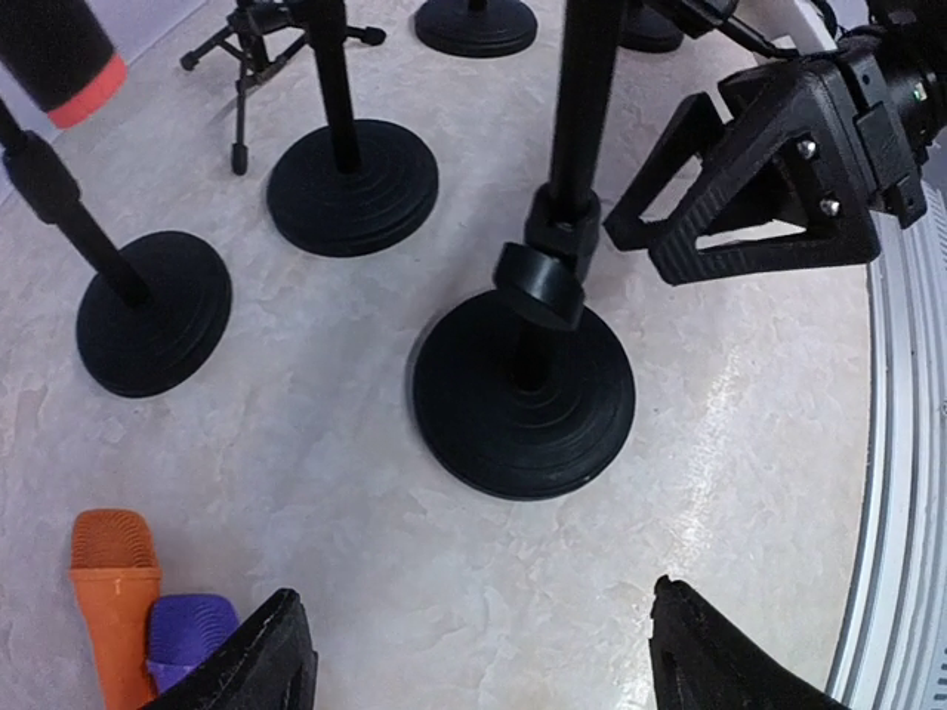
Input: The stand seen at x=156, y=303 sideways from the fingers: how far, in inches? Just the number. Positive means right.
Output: -7.3
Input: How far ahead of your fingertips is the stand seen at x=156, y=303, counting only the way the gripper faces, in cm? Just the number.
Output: 18.9
